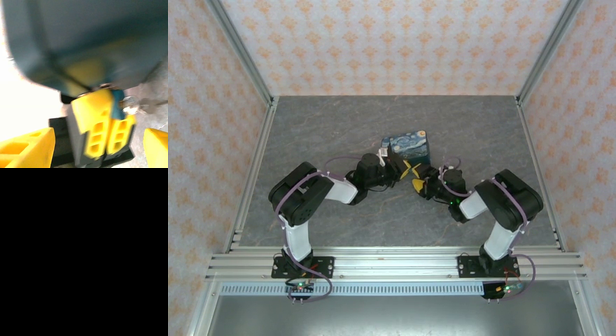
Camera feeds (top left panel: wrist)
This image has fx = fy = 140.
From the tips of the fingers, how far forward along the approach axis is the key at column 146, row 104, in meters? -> 0.100 meters along the approach axis.
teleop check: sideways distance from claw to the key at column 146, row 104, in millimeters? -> Something like 70 millimeters to the right.
